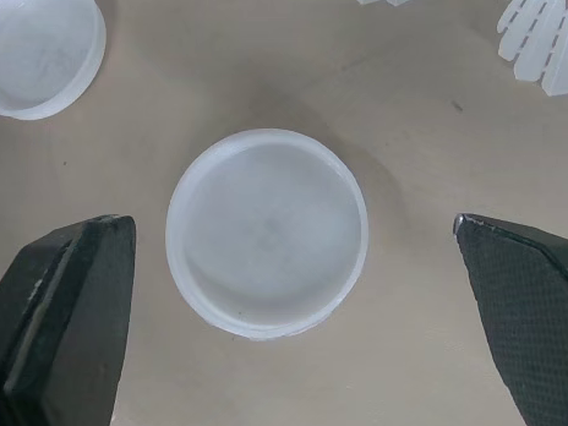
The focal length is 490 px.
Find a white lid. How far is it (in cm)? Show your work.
Location: (268, 216)
Endpoints: (267, 130), (267, 338)
Size in pixels = 338 - 130 = 208 px
True size ≈ 6.2 cm
Depth = focal length * true size / size in pixels = 490 * 6.2 / 208 = 14.6 cm
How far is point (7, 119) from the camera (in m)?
0.193
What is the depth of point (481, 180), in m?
0.133
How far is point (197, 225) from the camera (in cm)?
15.2
